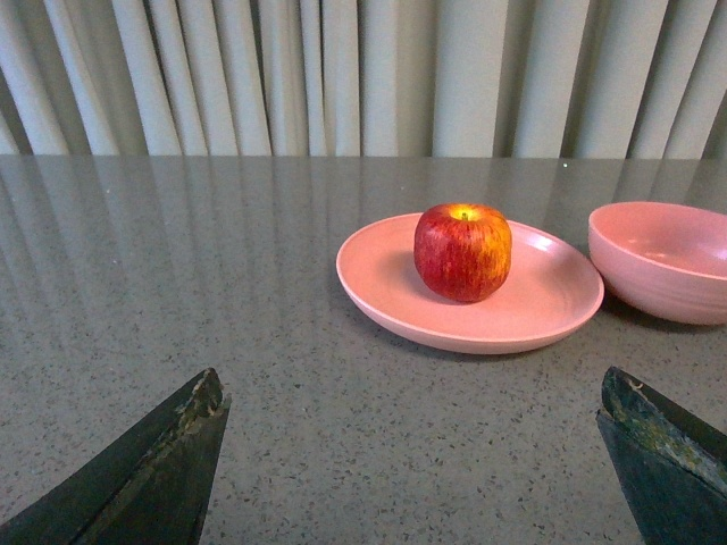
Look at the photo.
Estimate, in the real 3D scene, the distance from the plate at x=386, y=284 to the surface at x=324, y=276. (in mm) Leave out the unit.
56

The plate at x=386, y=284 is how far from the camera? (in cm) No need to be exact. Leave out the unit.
35

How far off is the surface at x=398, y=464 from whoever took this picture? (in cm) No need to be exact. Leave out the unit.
22

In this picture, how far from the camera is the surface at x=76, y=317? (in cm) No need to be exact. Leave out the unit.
32

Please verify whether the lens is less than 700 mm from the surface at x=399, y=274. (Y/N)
Y

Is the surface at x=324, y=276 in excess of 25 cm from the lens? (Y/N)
Y

